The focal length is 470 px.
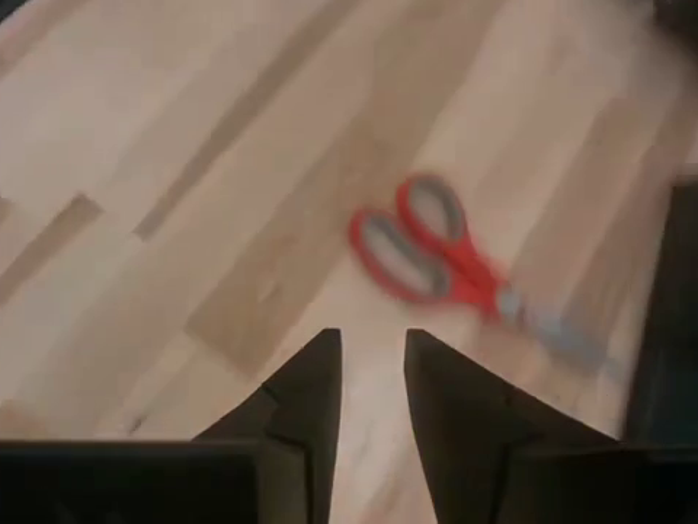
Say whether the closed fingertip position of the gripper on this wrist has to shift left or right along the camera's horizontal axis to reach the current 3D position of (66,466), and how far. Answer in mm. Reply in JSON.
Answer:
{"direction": "left", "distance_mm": 27}

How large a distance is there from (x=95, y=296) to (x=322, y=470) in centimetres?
21.1

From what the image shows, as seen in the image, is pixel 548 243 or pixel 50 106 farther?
pixel 548 243

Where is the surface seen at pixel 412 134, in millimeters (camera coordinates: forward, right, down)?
(302, 40, -81)

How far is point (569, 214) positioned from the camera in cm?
31.6

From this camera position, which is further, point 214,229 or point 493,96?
point 493,96

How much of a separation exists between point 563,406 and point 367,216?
0.538 ft

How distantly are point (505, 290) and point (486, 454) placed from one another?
0.242 meters

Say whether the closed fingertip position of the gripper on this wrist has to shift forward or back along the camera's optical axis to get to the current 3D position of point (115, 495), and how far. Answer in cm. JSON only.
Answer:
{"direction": "back", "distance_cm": 7.5}

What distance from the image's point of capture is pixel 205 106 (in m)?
0.274

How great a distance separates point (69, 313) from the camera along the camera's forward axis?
23.2 centimetres

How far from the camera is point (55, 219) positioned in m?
0.241

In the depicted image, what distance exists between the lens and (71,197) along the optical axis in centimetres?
24.5

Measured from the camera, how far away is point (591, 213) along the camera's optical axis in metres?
0.321

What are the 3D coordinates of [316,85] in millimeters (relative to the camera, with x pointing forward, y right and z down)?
(294, -21, -110)

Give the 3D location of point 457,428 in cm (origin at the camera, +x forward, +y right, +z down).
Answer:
(7.4, 1.7, 2.6)

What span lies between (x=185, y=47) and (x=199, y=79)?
0.075ft

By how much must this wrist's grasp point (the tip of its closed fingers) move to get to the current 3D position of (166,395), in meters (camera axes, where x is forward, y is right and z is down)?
(0.126, -0.099, 0.049)

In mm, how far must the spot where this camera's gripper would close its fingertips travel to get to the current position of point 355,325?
158

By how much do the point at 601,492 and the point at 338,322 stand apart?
22.5 cm

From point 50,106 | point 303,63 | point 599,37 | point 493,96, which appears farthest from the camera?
point 599,37

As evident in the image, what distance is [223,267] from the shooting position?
0.256m

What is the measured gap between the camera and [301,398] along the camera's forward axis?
70mm

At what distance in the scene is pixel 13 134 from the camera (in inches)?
9.63

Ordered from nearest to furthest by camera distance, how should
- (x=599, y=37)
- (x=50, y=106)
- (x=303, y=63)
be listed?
(x=50, y=106), (x=303, y=63), (x=599, y=37)

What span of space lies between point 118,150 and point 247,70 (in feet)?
0.299

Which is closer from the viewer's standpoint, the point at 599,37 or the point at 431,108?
the point at 431,108
